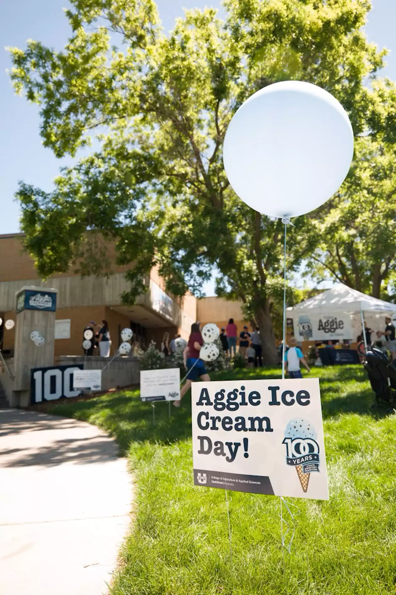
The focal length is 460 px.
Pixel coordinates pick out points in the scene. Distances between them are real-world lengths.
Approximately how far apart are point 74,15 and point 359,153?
11824mm

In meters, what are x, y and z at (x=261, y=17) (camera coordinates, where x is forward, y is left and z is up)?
(15.54, -2.13, 9.38)

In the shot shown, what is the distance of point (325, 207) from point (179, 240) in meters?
6.87

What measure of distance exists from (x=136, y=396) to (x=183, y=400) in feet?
10.1

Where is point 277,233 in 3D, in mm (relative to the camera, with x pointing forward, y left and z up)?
(17922, -3072, 2485)

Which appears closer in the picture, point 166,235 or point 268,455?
point 268,455

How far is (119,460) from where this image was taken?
631cm

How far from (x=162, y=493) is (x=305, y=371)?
10392mm

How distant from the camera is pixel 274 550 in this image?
3.13 m

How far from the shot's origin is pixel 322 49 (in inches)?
620

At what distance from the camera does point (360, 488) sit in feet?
13.7

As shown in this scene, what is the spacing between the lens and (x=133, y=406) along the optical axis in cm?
1116

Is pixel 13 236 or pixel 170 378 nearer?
pixel 170 378

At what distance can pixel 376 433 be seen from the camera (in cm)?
583

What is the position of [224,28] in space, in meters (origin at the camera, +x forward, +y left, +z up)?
(17.02, -0.98, 9.88)

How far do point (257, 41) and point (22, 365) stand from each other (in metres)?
13.6

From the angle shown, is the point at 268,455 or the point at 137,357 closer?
the point at 268,455

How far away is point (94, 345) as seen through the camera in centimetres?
2070

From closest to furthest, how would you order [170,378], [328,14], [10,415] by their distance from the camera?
[170,378] → [10,415] → [328,14]

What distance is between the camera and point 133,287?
19781 millimetres

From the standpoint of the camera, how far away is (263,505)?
3.94 metres

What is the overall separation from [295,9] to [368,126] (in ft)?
15.1

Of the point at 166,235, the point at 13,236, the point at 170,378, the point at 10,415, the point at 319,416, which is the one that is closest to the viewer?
the point at 319,416
